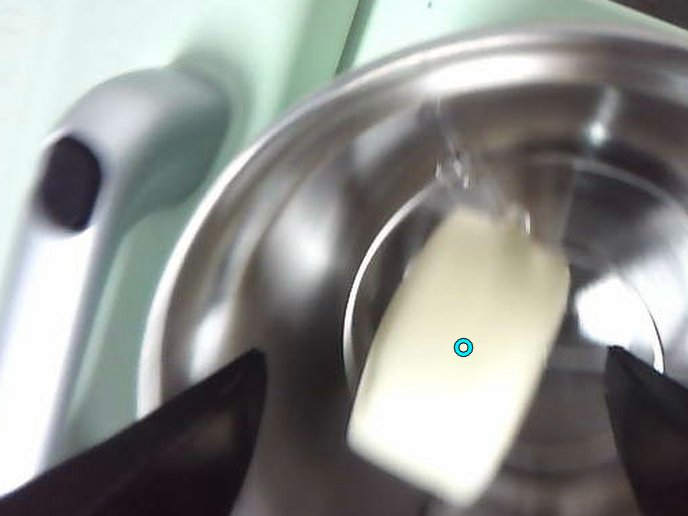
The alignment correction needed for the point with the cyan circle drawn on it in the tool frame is 5 mm to the right and 6 mm up.
